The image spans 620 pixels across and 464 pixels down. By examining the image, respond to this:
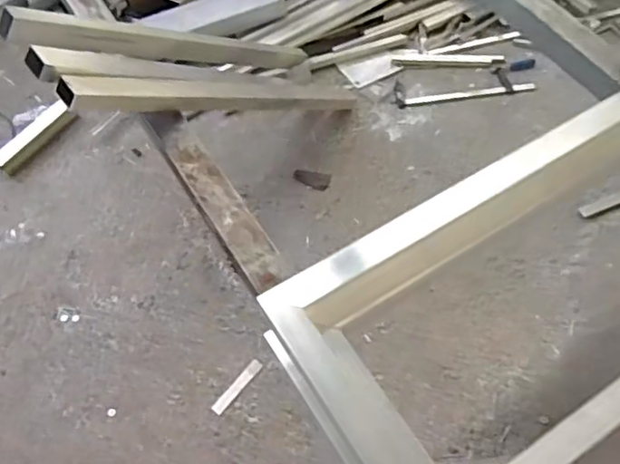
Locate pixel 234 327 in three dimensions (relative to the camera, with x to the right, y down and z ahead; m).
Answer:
(-0.205, 0.259, 1.602)

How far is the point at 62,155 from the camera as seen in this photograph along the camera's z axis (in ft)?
6.34

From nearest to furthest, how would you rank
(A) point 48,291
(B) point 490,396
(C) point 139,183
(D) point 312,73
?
(B) point 490,396, (A) point 48,291, (C) point 139,183, (D) point 312,73

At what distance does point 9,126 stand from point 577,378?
75.28 inches

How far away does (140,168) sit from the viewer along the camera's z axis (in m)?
1.88

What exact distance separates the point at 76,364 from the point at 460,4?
1.92m

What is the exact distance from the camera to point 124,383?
152.2 cm

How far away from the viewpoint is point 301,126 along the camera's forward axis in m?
2.00

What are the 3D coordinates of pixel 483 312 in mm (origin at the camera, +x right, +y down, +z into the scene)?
(474, 219, 1613)

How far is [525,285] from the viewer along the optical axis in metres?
1.67

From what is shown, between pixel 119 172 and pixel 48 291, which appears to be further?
pixel 119 172

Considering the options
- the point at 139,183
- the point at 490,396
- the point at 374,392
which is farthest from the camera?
the point at 139,183

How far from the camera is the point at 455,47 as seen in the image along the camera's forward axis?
2.23 meters

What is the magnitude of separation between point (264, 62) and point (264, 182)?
0.49 metres

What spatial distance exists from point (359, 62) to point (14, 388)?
1.54m

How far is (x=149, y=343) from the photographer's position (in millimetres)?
1583

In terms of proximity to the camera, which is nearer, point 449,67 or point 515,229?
point 515,229

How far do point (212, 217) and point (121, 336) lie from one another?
57.9 centimetres

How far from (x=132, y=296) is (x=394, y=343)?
0.73 m

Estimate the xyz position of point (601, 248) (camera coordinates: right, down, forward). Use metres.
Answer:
(0.864, 0.050, 1.754)

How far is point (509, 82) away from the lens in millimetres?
2131

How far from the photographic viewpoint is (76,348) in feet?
5.14

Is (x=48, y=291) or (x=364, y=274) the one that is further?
(x=48, y=291)
